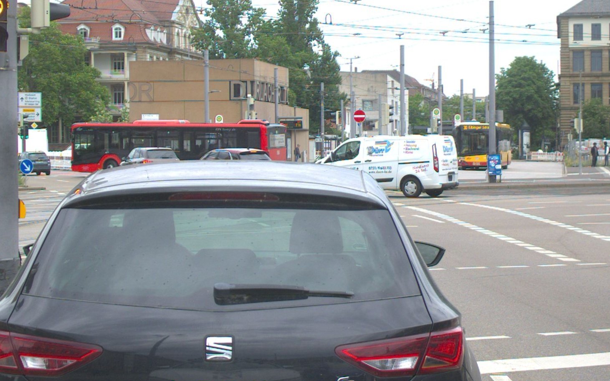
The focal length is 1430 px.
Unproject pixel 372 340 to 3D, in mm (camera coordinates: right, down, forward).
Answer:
(203, 449, 4323)

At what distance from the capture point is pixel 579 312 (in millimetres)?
13954

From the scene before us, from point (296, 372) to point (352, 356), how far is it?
17 centimetres

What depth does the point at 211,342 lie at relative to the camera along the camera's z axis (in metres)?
4.19

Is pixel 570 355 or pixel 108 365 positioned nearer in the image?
pixel 108 365

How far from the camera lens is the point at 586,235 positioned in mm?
25942

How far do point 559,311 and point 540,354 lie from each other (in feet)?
10.5

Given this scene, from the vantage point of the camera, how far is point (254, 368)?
13.7ft

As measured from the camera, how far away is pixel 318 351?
13.8 ft

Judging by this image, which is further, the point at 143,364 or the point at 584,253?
the point at 584,253

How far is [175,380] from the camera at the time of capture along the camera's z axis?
13.7 feet

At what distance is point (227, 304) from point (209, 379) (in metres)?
0.24

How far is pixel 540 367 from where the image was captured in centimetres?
1024

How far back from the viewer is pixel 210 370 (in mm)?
4135

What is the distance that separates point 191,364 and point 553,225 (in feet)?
80.5

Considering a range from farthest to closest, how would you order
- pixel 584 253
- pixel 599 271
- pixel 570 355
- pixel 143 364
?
1. pixel 584 253
2. pixel 599 271
3. pixel 570 355
4. pixel 143 364

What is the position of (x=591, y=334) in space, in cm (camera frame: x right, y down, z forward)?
(241, 121, 1211)

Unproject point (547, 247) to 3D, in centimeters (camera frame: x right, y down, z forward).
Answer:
(389, 90, 2296)

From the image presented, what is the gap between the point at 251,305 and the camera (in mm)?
4324

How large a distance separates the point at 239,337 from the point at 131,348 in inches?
13.8

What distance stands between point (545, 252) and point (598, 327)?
9427mm

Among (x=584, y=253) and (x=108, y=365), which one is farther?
(x=584, y=253)

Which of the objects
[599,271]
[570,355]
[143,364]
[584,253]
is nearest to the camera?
[143,364]
